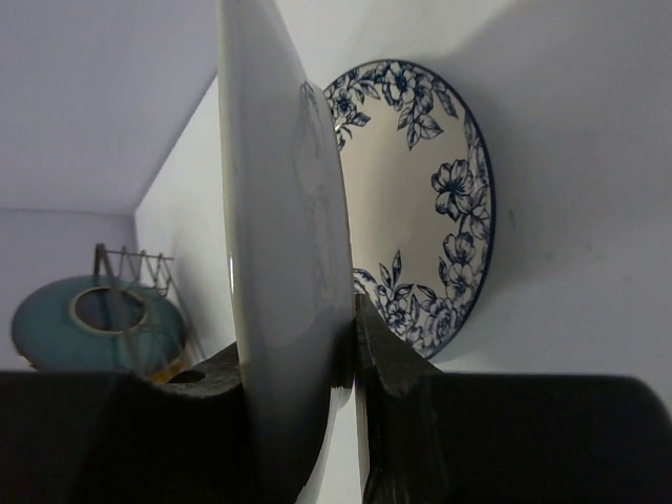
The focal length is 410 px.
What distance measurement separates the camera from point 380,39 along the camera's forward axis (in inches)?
11.96

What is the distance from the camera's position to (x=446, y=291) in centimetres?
25.2

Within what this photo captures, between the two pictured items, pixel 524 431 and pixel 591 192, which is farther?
pixel 591 192

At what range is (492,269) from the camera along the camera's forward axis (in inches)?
9.32

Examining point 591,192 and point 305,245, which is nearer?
point 305,245

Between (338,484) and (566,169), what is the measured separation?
0.304 metres

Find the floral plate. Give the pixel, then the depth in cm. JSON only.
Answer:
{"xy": [420, 200], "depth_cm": 26.9}

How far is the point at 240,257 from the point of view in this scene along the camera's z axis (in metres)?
0.076

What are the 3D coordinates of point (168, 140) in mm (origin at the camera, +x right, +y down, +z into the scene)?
(-296, -182, 686)

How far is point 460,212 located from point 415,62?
112 mm

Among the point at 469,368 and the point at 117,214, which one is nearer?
the point at 469,368

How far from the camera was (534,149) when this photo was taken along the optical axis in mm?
216

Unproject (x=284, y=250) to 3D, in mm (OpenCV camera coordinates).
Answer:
(-13, 0, 88)

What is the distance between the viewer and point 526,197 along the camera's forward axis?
0.220m

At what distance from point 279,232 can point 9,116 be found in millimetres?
665

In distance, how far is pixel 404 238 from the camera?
0.922 feet

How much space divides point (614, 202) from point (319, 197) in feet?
0.491

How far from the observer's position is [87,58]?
482 mm

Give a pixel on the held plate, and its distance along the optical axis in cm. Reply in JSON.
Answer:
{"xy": [284, 263], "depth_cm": 8.7}
